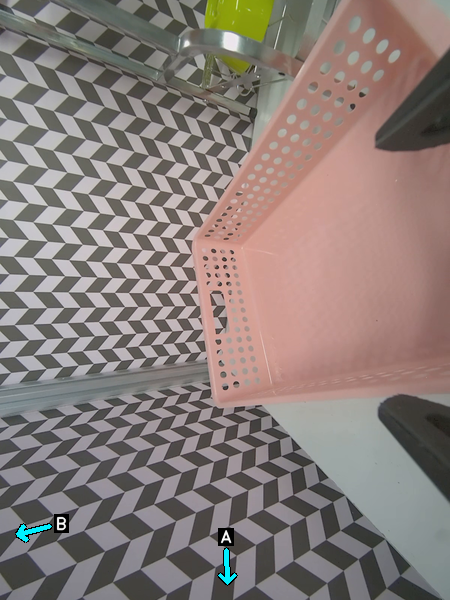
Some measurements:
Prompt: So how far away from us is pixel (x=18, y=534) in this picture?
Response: 249 mm or so.

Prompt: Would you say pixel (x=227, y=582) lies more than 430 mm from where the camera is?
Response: No

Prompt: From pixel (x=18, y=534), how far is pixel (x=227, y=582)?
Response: About 191 mm, straight-line.

